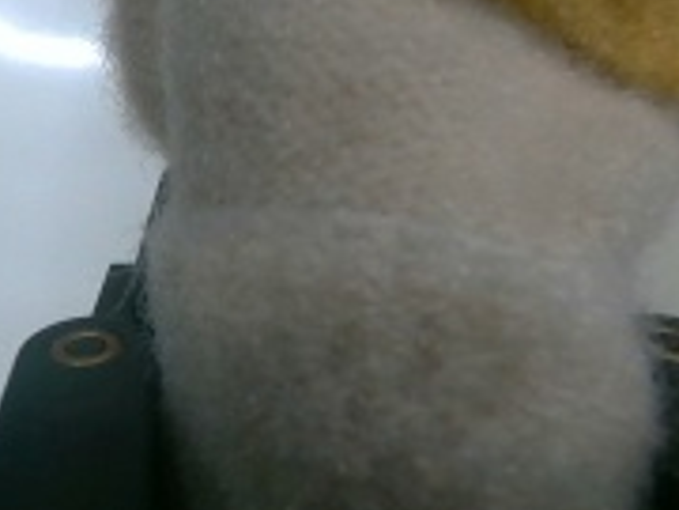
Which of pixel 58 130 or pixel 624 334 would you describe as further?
pixel 58 130

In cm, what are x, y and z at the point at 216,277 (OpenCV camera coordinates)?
(-1.0, 0.2, 6.8)

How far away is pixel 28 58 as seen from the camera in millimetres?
208

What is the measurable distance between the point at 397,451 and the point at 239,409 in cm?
1.3

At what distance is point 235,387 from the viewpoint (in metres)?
0.067

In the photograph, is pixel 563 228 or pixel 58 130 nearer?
pixel 563 228

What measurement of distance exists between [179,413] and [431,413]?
0.072 ft

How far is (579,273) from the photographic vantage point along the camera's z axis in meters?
0.069

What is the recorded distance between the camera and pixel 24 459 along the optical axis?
64 millimetres

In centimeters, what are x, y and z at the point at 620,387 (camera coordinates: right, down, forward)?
(2.3, 1.1, 6.9)

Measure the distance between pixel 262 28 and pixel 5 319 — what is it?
157mm

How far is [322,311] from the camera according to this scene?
0.213ft

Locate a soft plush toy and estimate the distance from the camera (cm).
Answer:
[420, 251], 6.5 cm

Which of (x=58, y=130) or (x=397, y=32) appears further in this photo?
(x=58, y=130)

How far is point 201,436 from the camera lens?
0.068 metres

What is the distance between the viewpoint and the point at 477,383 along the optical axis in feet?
0.211

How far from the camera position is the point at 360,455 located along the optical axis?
64 mm
